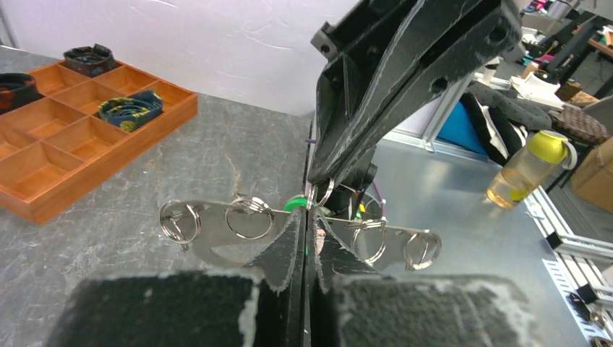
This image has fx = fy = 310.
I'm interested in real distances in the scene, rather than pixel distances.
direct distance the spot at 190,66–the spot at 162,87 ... 12 cm.
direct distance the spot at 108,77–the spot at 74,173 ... 28 cm.
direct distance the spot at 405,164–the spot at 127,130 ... 56 cm.
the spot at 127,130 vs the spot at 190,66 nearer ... The spot at 127,130.
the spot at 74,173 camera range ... 43 cm.
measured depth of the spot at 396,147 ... 75 cm.
